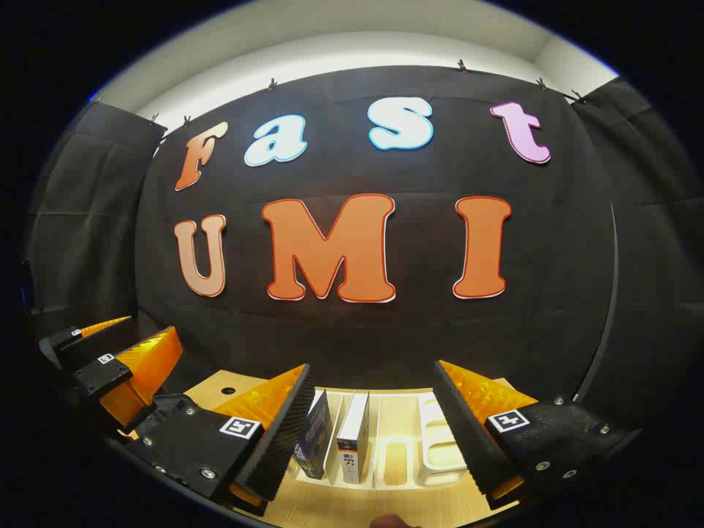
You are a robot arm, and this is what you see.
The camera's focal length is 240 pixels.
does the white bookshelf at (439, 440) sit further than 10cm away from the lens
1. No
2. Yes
2.
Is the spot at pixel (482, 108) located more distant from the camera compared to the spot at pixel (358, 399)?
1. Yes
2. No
1.
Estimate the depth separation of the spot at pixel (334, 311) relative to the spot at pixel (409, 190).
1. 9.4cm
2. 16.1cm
1.
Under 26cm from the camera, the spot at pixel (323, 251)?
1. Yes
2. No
2.
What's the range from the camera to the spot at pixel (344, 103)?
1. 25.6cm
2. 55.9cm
2.
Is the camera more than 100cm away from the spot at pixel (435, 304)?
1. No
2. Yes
1.
